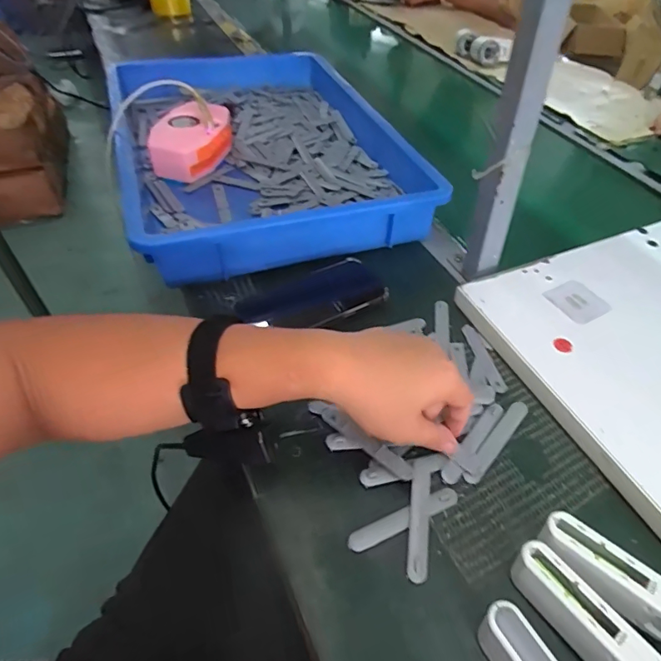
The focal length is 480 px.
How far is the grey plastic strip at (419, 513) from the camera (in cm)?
39.0
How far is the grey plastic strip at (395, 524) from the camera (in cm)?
38.9
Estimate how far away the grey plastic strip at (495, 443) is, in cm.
44.2
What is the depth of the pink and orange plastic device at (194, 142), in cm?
73.2
